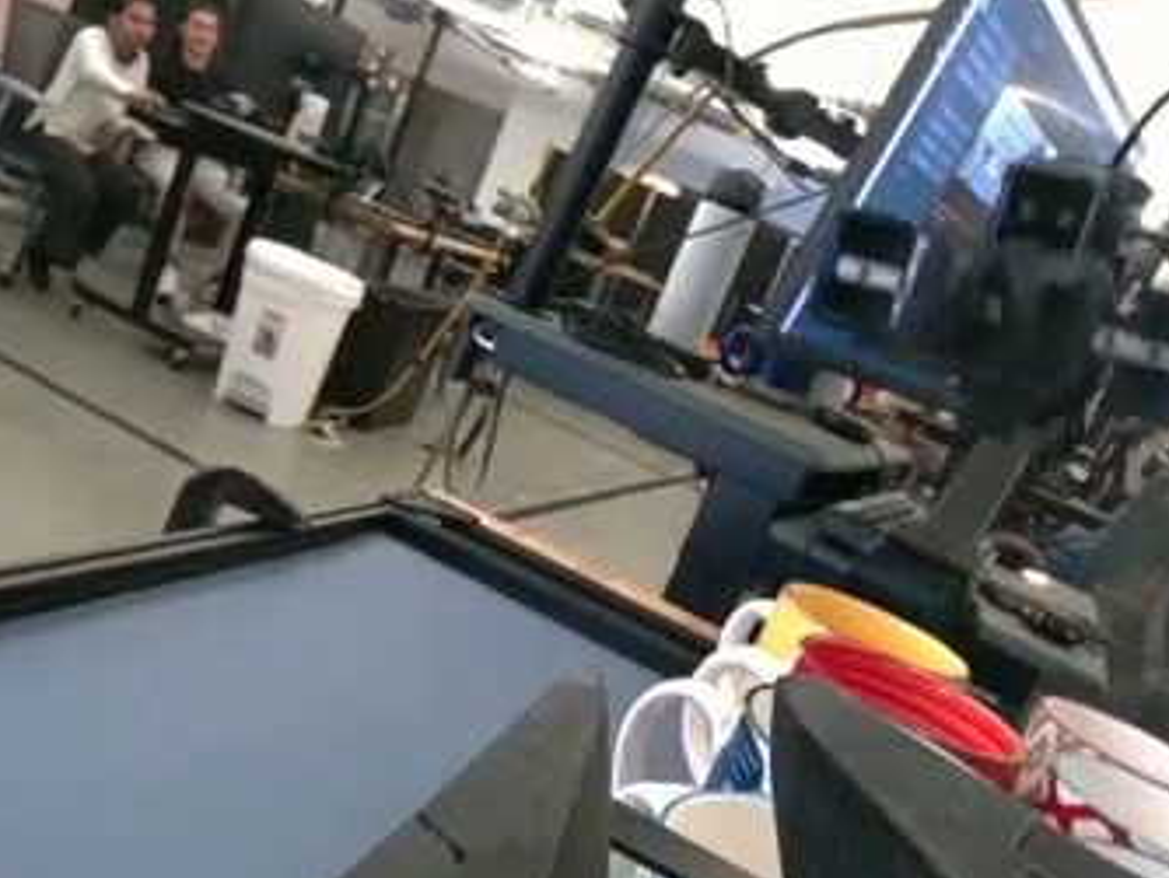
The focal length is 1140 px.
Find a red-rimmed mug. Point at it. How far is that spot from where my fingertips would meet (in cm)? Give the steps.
Where the fingertips would meet: pixel (695, 721), depth: about 11.0 cm
Red-rimmed mug: pixel (950, 708), depth: about 42.3 cm
Ahead = object depth - fingertip depth = 42.3 - 11.0 = 31.3 cm
Right of the fingertips: about 12.4 cm
Down from the fingertips: about 5.0 cm
Total distance = sqrt(ahead^2 + right^2 + down^2) = sqrt(31.3^2 + 12.4^2 + 5.0^2) = 34.0 cm
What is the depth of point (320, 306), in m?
3.529
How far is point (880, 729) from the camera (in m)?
0.093
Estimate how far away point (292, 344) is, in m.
3.567
